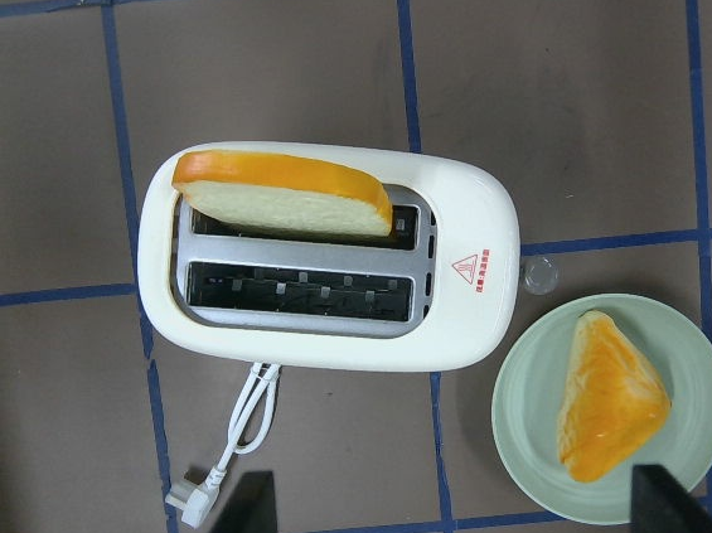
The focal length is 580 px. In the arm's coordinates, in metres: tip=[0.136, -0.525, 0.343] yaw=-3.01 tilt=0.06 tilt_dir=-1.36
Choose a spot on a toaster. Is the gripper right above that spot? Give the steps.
Toaster: pixel (419, 299)
Spot straight below the gripper: (429, 359)
Error right in the picture ≈ -0.005 m
Error up in the picture ≈ 0.035 m
Picture right, in the arm's axes = (cos(yaw), sin(yaw)) = (cos(-3.01), sin(-3.01)) = (-0.991, -0.131)
Picture up, in the arm's axes = (-sin(yaw), cos(yaw)) = (0.131, -0.991)
Move = error right * picture right + error up * picture up = -0.005 * (-0.991, -0.131) + 0.035 * (0.131, -0.991) = (0.010, -0.034) m
Goal = tip + move = (0.136, -0.525) + (0.010, -0.034) = (0.146, -0.559) m
Distance to move = sqrt(0.010^2 + (-0.034)^2) = 0.035 m
Lined up (within 0.02 m)? 0.035 >= 0.02, so no
